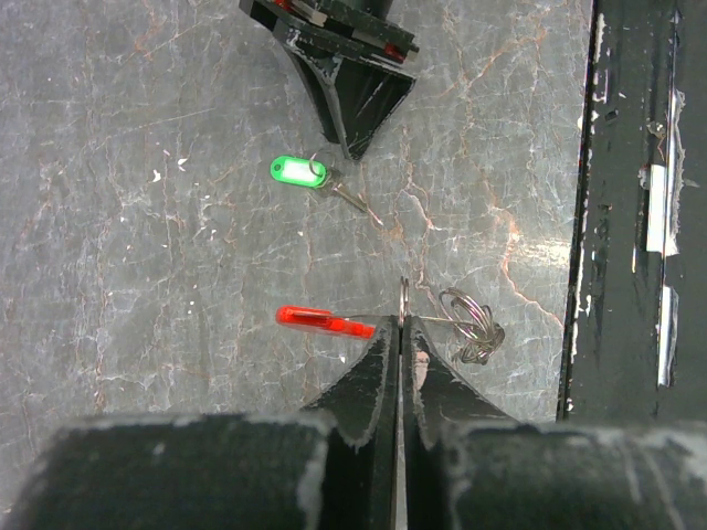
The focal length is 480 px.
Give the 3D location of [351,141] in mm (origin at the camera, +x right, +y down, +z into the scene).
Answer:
(0, -92, 358)

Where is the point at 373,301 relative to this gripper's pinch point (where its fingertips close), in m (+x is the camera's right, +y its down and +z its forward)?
(0.001, 0.009, 0.220)

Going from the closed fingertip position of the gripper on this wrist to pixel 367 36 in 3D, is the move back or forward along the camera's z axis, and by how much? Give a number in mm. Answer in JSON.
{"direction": "forward", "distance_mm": 151}

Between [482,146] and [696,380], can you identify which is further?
[482,146]

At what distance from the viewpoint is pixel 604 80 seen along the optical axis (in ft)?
1.202

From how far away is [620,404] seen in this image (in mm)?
313

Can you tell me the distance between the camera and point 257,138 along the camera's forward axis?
0.418 m

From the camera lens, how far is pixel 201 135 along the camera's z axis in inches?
16.91

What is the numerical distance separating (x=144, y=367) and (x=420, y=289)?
0.226m

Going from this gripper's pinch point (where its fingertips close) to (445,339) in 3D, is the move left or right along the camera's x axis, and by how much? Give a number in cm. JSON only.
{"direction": "right", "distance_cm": 5.4}

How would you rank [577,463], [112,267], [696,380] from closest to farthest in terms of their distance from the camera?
1. [577,463]
2. [696,380]
3. [112,267]

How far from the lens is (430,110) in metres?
0.391

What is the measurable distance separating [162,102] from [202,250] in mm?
146

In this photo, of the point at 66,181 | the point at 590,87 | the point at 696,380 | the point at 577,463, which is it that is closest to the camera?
the point at 577,463

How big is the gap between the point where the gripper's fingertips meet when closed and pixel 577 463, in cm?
11.9

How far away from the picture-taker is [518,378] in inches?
13.16

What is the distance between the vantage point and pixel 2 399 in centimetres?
41.4

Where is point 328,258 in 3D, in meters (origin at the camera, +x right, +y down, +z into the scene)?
(-0.018, -0.005, 0.383)

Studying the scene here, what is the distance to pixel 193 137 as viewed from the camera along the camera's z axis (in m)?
0.430

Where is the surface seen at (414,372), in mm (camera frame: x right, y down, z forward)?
(13, 23, 101)

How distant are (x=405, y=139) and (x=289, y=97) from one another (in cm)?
11.0

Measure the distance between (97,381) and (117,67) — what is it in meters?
0.281

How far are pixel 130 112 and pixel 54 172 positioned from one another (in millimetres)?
85

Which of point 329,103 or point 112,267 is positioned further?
point 112,267

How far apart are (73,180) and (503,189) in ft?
1.215

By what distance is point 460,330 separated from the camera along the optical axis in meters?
0.350

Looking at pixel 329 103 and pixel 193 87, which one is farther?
pixel 193 87
